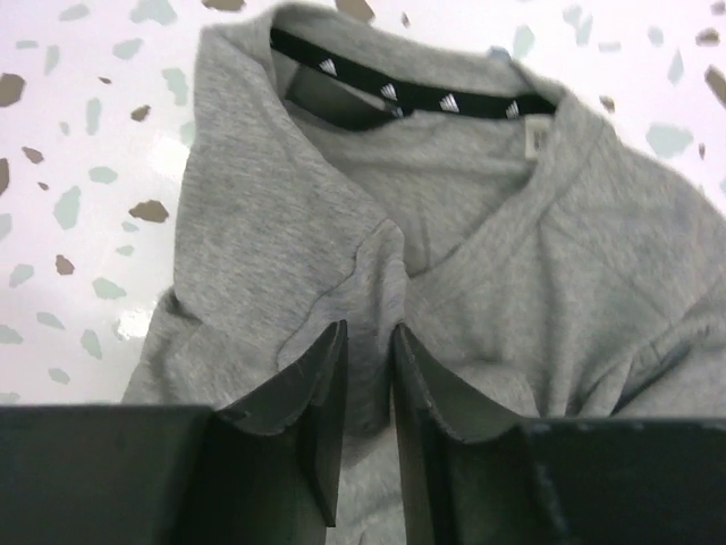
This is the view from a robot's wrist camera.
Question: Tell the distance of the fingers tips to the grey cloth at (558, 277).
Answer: The grey cloth at (558, 277) sits 10.0 centimeters from the gripper's fingertips.

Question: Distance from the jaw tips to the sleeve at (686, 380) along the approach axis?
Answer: The forward distance from the fingertips along the approach axis to the sleeve at (686, 380) is 1.1 centimeters.

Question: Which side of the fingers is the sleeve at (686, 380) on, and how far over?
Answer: Measured sideways from the fingers, the position of the sleeve at (686, 380) is 14.5 centimeters right.

